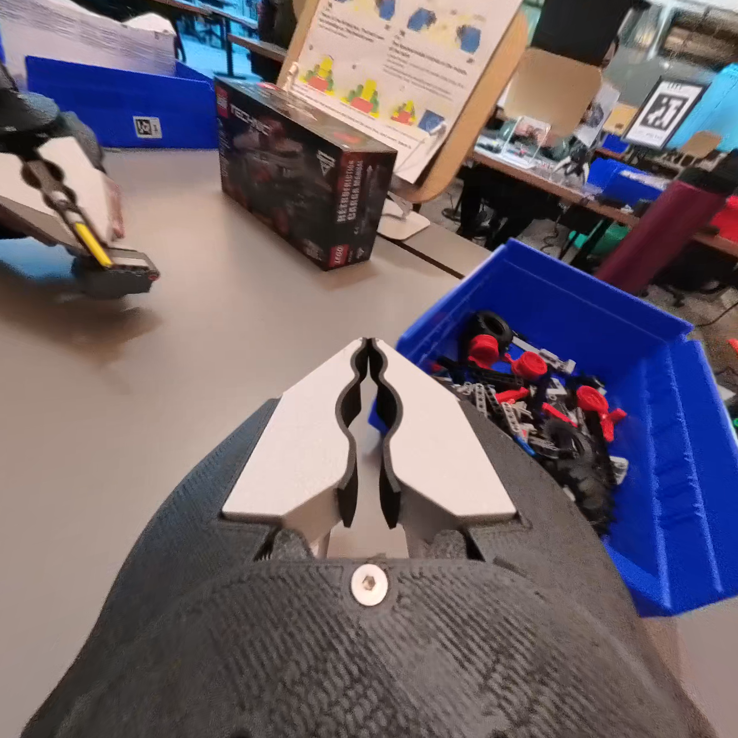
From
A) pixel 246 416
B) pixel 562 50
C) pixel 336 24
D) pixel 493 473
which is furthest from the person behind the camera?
pixel 562 50

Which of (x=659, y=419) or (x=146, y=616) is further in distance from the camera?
(x=659, y=419)

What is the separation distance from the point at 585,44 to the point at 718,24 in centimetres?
536.2

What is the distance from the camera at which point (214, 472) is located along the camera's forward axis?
0.072m

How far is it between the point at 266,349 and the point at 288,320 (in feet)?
0.163

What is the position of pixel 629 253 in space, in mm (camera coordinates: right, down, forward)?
(346, -153, 411)

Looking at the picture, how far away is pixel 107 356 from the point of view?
0.249 metres

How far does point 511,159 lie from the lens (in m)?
1.480

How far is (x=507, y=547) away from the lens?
58 mm

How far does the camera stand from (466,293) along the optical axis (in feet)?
0.938

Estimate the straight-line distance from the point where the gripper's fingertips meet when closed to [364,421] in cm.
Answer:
12.9

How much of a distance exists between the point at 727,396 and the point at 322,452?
72.6 cm

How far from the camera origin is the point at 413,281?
45.8cm

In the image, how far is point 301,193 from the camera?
1.257 feet

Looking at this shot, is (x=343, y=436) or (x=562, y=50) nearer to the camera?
(x=343, y=436)

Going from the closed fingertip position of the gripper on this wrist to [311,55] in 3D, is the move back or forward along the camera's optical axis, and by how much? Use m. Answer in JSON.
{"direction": "forward", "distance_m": 0.317}

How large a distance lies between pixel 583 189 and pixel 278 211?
1.588 meters

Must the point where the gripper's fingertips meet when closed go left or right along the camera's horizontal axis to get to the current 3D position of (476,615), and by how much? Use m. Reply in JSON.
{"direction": "right", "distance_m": 0.016}

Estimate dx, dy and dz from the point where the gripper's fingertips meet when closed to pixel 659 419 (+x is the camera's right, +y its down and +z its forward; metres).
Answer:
(0.254, 0.058, 0.118)

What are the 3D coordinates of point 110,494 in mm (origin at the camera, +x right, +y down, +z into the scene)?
(-156, 76, 186)

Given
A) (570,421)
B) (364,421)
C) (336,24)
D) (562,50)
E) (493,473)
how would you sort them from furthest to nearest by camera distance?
(562,50), (336,24), (570,421), (364,421), (493,473)

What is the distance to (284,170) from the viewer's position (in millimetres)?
387

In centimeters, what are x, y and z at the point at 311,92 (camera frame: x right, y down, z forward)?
(-8.8, -42.4, 47.5)

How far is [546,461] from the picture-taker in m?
0.237

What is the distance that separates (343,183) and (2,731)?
0.428 m

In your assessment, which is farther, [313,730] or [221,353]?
[221,353]

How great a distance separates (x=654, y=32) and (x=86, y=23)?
6.536m
